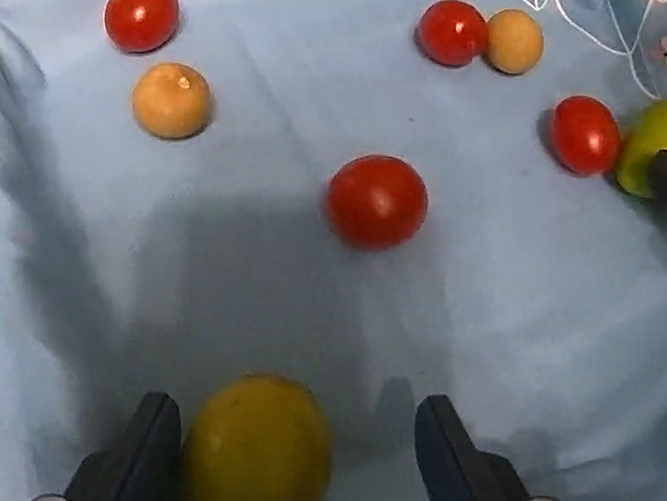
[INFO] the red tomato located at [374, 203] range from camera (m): 0.145
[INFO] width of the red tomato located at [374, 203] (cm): 2.9
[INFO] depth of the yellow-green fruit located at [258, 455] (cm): 9.9
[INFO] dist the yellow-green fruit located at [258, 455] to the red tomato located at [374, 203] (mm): 76
